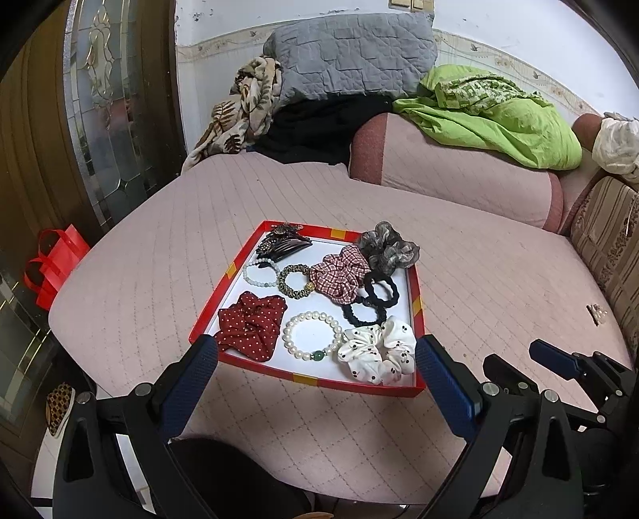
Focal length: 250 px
From where the picture was taken, the spot at pixel x=417, y=167 is about 0.641 m away.
Looking at the spot at pixel x=306, y=213 and the spot at pixel x=318, y=185, what sits nearer the lens is the spot at pixel x=306, y=213.
Along the camera's viewing axis, the spot at pixel x=303, y=169 is 0.686 m out.
From the lens, the spot at pixel x=317, y=309 is about 0.319 m away.
The camera sees the spot at pixel x=522, y=346 at a depth of 0.280 m.
